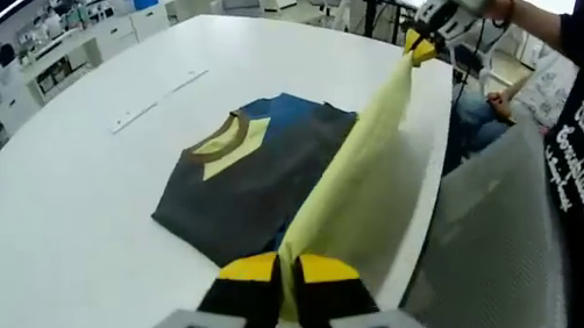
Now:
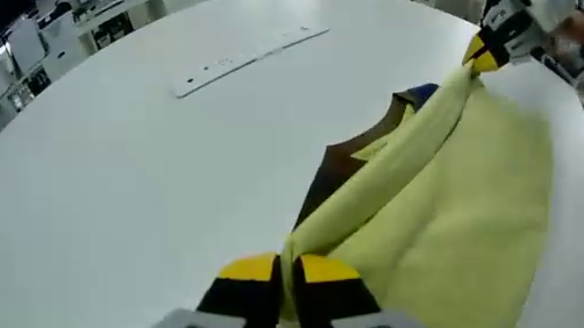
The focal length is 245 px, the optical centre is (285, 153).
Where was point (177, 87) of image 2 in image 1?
[112, 125]
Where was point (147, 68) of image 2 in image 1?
[91, 114]
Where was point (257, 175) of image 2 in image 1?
[151, 167]
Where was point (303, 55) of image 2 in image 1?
[185, 94]
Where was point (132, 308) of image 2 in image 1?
[96, 241]
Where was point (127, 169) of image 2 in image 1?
[89, 177]
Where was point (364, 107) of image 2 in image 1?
[211, 122]
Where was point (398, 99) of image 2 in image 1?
[232, 113]
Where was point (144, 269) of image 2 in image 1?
[102, 220]
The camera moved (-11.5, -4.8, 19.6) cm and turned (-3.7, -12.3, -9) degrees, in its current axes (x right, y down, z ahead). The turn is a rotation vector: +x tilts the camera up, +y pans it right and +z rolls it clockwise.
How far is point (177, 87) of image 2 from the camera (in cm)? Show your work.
In image 1: (112, 125)
Lens distortion: too large to triangulate
Depth by eye ≈ 31.9 cm
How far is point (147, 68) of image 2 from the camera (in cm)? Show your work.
In image 1: (91, 114)
Lens distortion: too large to triangulate
Depth by eye ≈ 39.7 cm
